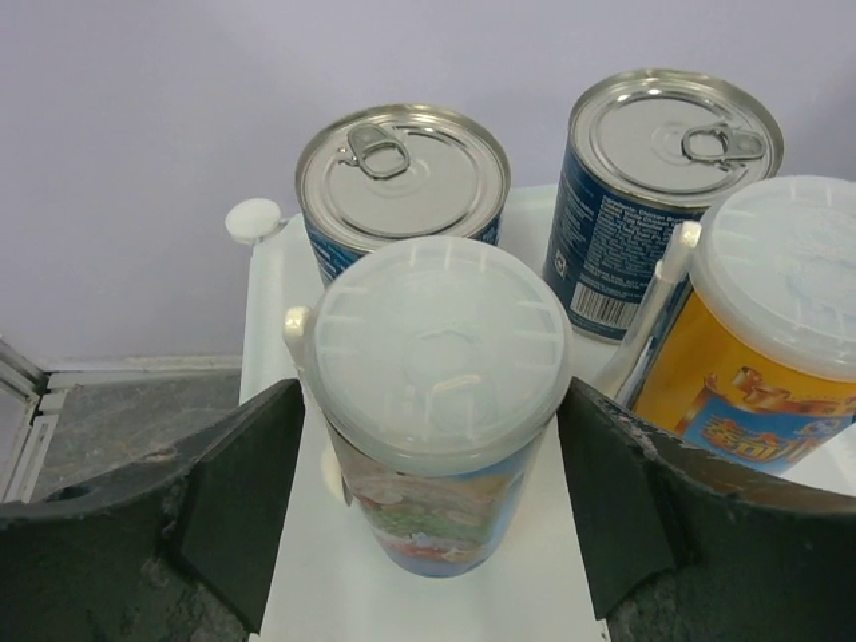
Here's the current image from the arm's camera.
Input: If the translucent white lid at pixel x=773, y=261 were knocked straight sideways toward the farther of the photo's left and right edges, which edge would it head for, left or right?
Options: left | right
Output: left
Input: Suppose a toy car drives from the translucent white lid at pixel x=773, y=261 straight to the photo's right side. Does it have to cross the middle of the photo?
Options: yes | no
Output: no
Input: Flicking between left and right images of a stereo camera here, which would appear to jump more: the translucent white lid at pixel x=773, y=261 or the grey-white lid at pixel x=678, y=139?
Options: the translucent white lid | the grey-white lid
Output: the translucent white lid
